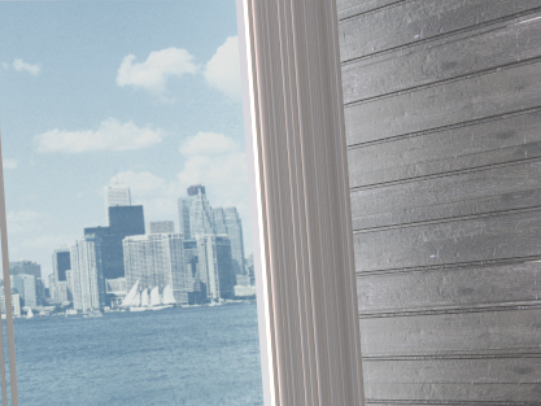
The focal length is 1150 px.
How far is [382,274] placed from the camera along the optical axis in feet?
10.9

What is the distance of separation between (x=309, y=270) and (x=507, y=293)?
41.1 inches

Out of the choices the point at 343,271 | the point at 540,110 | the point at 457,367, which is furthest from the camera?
the point at 343,271

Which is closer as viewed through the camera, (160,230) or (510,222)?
(510,222)

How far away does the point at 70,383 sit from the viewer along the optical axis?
31.7m

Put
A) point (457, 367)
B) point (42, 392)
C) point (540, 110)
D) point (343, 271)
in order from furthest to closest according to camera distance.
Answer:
1. point (42, 392)
2. point (343, 271)
3. point (457, 367)
4. point (540, 110)

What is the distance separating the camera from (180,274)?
1284 inches

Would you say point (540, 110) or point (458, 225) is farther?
point (458, 225)

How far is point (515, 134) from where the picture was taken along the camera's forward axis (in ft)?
9.80

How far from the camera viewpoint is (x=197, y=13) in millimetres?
33476

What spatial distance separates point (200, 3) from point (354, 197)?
101 ft

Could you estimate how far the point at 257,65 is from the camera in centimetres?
391

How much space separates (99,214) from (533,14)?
29.9 m

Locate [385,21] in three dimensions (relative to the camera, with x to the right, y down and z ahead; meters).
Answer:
(0.33, -0.52, 3.33)

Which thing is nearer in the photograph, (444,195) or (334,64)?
(444,195)

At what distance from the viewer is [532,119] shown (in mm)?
2945

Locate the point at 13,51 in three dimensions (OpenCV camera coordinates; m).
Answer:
(-7.02, -4.13, 32.33)

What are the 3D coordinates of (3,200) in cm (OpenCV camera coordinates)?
(-73, 0, 319)

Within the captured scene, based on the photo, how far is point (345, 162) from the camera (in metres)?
4.10

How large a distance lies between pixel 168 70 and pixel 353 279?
29519mm

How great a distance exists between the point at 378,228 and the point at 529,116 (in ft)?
2.01

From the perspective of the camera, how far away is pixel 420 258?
3.22 m

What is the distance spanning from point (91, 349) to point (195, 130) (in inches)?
269
